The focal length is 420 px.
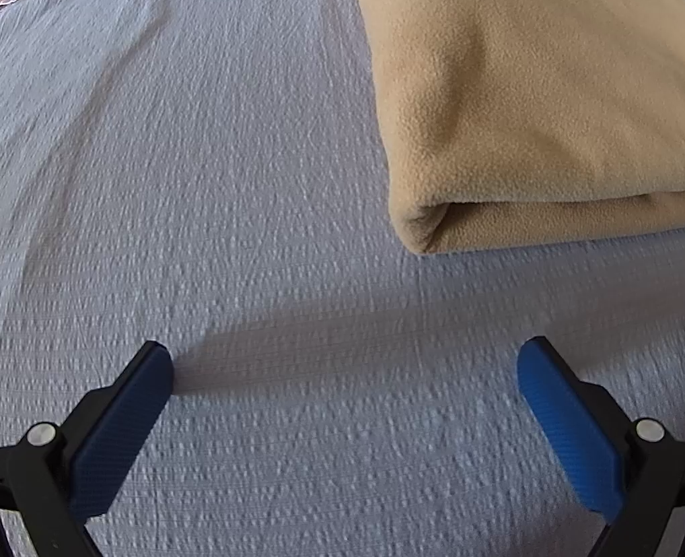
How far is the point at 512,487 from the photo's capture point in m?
0.10

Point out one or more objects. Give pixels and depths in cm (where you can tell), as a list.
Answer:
- grey-lilac bed sheet (147, 195): 13.6 cm
- tan fleece garment (551, 75)

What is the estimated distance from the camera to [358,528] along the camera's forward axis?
9.4cm

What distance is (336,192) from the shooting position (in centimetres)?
13.5

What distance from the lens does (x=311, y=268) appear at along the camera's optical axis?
0.12m

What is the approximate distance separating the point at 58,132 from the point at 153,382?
134mm

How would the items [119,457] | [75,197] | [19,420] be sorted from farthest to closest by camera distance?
[75,197]
[19,420]
[119,457]

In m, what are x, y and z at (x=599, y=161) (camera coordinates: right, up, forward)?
(0.072, 0.031, 0.097)

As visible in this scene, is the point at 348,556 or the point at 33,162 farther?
the point at 33,162

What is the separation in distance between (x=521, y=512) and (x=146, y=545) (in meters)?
0.10

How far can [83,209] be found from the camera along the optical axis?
134 mm

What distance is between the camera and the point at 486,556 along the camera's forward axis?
89 millimetres

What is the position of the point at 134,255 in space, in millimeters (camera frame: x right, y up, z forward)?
(-69, 6, 126)

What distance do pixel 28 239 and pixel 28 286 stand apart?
0.02m

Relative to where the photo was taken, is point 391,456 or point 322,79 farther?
point 322,79

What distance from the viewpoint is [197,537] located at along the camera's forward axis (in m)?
0.09

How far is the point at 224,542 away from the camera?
91 millimetres

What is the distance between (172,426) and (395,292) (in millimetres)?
75
